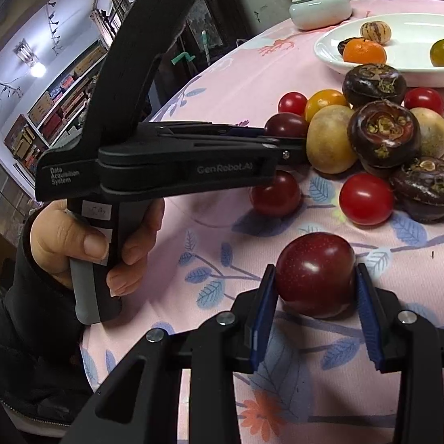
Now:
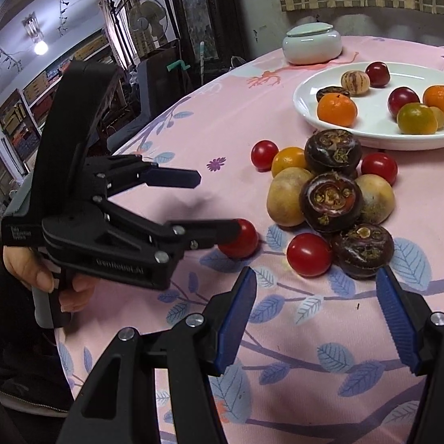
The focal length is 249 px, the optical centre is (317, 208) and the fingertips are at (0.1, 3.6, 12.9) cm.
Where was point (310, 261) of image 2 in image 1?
[370, 205]
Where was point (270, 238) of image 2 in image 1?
[314, 191]
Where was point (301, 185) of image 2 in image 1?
[346, 119]
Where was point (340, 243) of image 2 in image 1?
[404, 179]
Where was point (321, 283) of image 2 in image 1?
[384, 232]
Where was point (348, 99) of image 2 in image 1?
[376, 42]
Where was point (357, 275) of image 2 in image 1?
[427, 216]
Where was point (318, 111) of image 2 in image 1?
[344, 58]
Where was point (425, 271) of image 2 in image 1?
out of view
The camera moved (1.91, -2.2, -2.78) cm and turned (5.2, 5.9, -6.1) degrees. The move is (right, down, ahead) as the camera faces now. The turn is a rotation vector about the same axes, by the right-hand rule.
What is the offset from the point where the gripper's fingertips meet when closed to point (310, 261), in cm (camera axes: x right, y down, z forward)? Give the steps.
Match in image 1: (370, 205)
Lens distortion: small
Corrected for the turn = (370, 205) rotated by (-5.2, -5.9, 6.1) degrees = (343, 232)
Parallax in x = 343 − 310 = 33 px
Pixels from centre = 343 − 317 = 26 px
Depth = (focal length × move right − pixels from centre × move ahead) / parallax = (249 × 1.91 − 26 × (-2.78)) / 33 = (475.59 − (-72.28)) / 33 = 547.87 / 33 = 16.6 cm
Right of the camera = (x − centre x) × depth / focal length = (310 − 317) × 16.6 / 249 = -0.5 cm
Down from the camera = (y − centre y) × depth / focal length = (261 − 208) × 16.6 / 249 = 3.5 cm
Offset = (right, down, depth) − fingertips = (-0.5, 3.5, 16.6) − (0.1, 3.6, 12.9) = (-0.6, -0.1, 3.7) cm
Between the fingers? no
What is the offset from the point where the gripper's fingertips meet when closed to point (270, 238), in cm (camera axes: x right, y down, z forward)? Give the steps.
Match in image 1: (314, 191)
Lens distortion: small
Corrected for the turn = (314, 191) rotated by (-5.2, -5.9, 6.1) degrees = (289, 212)
Parallax in y = 212 − 238 = -26 px
Pixels from centre = 212 − 208 = 4 px
Depth = (focal length × move down − pixels from centre × move ahead) / parallax = (249 × (-2.2) − 4 × (-2.78)) / (-26) = (-547.8 − (-11.12)) / (-26) = -536.68 / (-26) = 20.6 cm
Right of the camera = (x − centre x) × depth / focal length = (270 − 317) × 20.6 / 249 = -3.9 cm
Down from the camera = (y − centre y) × depth / focal length = (238 − 208) × 20.6 / 249 = 2.5 cm
Offset = (right, down, depth) − fingertips = (-3.9, 2.5, 20.6) − (0.1, 3.6, 12.9) = (-4.0, -1.1, 7.7) cm
Between the fingers? no
